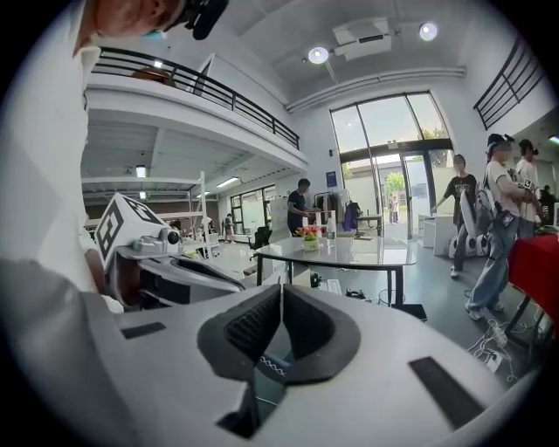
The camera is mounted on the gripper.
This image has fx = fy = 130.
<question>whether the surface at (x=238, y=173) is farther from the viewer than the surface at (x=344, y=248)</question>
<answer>yes</answer>
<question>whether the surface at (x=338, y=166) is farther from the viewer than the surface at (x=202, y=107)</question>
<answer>yes</answer>
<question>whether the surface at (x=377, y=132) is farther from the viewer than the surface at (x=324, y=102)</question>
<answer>no</answer>
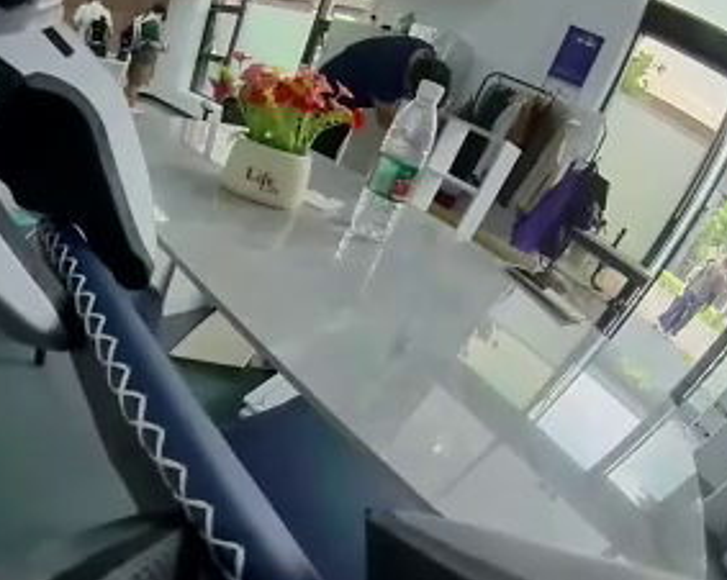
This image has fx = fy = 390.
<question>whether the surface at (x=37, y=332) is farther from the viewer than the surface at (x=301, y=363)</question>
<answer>no</answer>
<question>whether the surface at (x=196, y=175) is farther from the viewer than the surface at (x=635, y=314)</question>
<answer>no</answer>
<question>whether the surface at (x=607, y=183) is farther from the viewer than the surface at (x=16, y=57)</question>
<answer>yes</answer>
